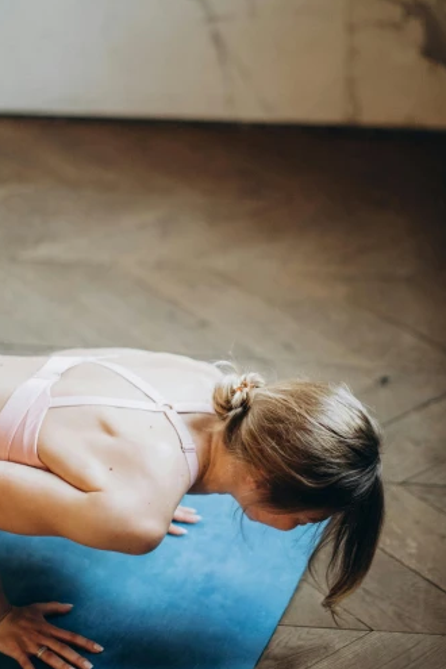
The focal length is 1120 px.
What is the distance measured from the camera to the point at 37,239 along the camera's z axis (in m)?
2.57

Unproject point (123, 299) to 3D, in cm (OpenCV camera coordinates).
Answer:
(-21, -7, 235)

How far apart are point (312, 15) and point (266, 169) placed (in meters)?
0.42

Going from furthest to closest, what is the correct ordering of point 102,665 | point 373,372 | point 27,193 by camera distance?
point 27,193 → point 373,372 → point 102,665

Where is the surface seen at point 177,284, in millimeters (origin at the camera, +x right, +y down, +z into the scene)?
(-97, -107, 2398)

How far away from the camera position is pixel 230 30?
2911mm

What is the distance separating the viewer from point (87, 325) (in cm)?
226

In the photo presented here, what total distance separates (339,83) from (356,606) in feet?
5.56

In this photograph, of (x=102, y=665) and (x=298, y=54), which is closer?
(x=102, y=665)

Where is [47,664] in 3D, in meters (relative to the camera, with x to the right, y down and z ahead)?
(-0.24, 0.45, 1.54)

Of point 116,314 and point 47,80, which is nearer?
point 116,314

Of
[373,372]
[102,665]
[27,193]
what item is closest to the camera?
[102,665]

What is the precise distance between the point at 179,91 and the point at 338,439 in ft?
5.99

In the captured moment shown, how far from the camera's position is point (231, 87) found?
118 inches

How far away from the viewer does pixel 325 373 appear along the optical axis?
213cm

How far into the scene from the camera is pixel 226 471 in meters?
1.50

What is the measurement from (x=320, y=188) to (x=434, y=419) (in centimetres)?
91

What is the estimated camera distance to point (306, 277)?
2422 millimetres

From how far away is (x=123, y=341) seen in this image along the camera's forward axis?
2.21 metres

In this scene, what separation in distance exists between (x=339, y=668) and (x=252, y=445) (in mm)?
361

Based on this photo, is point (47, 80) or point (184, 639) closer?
point (184, 639)

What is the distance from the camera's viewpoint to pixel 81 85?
3043mm

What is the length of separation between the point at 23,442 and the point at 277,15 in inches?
68.0
